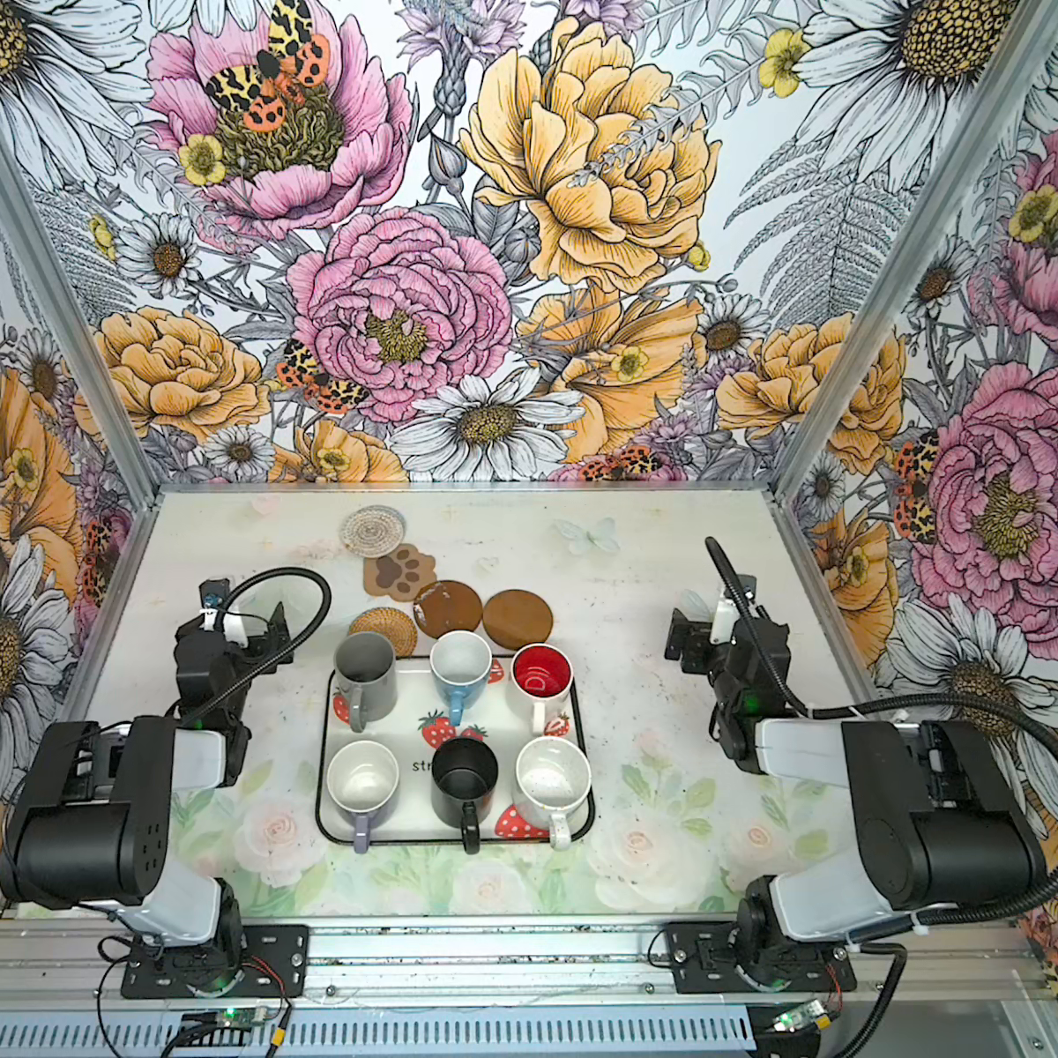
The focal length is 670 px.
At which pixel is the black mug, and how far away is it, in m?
(465, 771), 0.879 m
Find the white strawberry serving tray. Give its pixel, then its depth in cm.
(498, 715), 95.1 cm
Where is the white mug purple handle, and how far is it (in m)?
(363, 778), 0.875 m
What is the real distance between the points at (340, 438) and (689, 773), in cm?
78.0
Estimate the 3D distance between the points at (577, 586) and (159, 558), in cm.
71.2
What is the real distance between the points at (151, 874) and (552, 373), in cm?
90.9
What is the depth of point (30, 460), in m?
0.93
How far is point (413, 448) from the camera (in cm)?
122.2
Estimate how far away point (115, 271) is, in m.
0.97
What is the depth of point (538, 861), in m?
0.82
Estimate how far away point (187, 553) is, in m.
1.16
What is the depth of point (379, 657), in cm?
89.1
